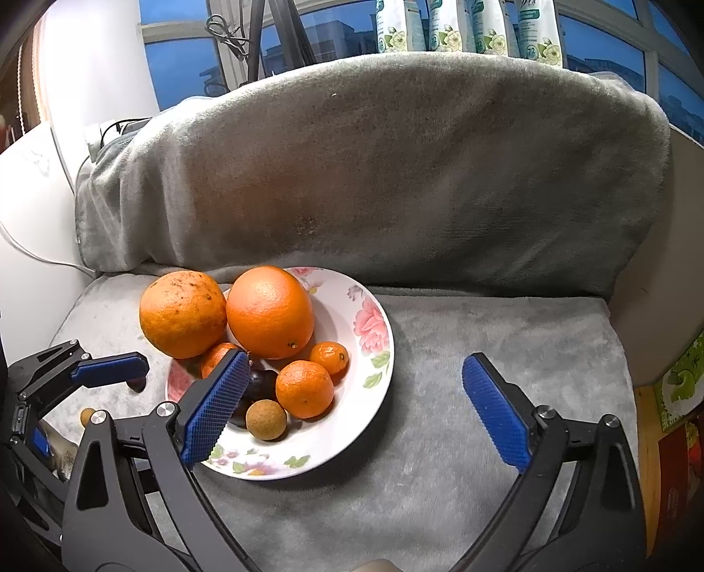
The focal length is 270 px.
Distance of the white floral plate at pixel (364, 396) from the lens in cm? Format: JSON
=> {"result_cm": 14.5}
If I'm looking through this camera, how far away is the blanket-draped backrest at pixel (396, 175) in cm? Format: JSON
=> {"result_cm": 17.4}
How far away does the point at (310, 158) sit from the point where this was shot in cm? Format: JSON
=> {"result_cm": 17.9}
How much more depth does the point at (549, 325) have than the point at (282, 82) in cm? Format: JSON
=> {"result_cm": 2.6}
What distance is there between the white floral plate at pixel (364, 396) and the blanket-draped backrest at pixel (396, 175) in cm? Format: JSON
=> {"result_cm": 14.2}
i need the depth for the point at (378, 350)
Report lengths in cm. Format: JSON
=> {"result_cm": 16.6}
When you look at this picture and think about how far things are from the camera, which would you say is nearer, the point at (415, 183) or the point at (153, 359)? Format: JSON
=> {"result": "point at (415, 183)"}
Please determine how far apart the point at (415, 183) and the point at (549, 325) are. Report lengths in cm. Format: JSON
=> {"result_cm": 15.4}
